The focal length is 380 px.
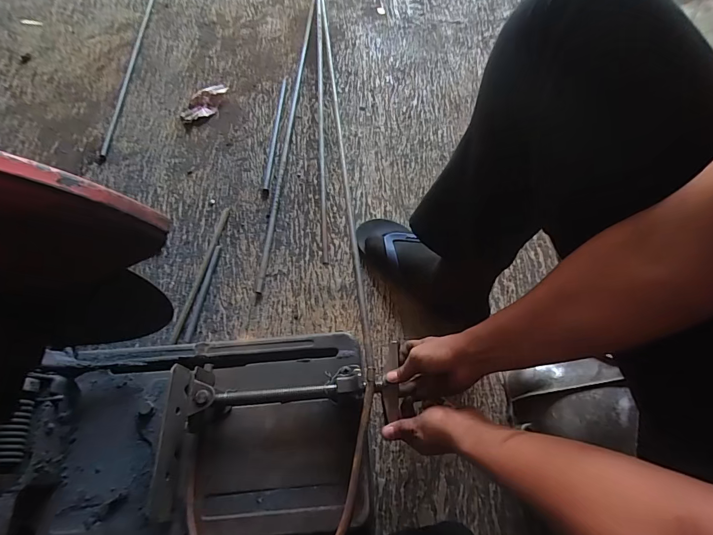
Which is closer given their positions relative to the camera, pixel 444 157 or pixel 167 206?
pixel 167 206

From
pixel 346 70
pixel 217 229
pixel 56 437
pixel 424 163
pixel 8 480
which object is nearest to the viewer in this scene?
pixel 8 480

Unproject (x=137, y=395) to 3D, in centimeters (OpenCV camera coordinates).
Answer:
(-30.4, 17.7, 52.7)

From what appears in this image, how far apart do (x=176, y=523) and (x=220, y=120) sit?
30.35 inches

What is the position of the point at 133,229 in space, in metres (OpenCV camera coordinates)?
(-0.140, -0.024, 0.239)

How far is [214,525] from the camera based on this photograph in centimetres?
46.2

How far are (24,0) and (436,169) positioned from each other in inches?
50.94

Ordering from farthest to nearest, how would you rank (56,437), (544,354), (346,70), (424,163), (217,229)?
(346,70), (424,163), (217,229), (56,437), (544,354)

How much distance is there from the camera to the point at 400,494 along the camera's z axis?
537 mm

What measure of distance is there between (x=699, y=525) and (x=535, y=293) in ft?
0.635

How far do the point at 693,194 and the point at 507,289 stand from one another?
453mm

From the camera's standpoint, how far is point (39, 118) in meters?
0.869

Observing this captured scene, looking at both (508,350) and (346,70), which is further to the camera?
(346,70)

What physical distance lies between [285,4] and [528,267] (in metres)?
0.979

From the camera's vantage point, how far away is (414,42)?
1.023 meters

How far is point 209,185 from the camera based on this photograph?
2.586 ft

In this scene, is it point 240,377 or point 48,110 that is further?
point 48,110

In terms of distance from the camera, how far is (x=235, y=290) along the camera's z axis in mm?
681

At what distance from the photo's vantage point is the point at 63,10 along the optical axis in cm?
107.5

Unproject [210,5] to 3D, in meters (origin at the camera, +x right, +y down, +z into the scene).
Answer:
(-0.412, -0.739, 1.072)

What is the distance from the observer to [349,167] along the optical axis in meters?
0.821

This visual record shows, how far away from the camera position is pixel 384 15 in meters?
1.072

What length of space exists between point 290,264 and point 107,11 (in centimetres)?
99.3
